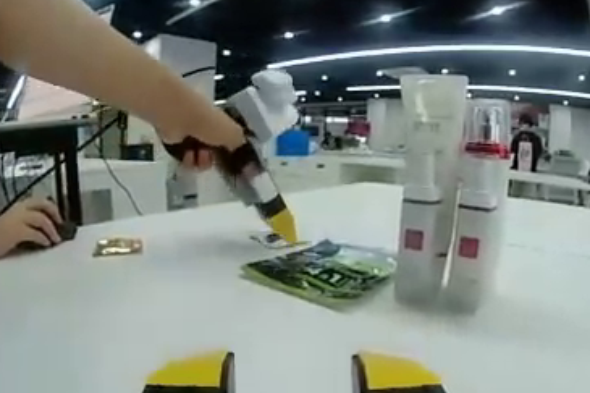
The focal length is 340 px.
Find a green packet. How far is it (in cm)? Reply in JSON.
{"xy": [335, 275], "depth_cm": 31.7}
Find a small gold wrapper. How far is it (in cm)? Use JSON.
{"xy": [118, 246], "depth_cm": 39.0}
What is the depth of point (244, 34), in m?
4.828
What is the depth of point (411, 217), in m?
0.251
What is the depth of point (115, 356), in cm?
17.7
